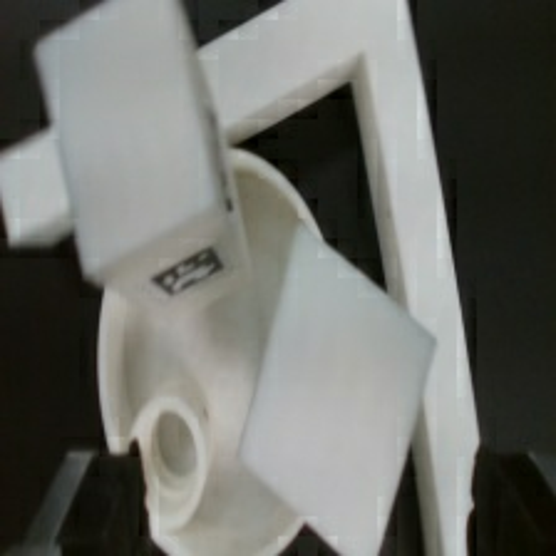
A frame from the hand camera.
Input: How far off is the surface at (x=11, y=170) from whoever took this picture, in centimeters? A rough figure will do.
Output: 16
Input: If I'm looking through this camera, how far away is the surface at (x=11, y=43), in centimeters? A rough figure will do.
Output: 19
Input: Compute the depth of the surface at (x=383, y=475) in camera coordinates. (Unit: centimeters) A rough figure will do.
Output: 9
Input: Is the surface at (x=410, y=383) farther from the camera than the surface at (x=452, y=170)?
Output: No.
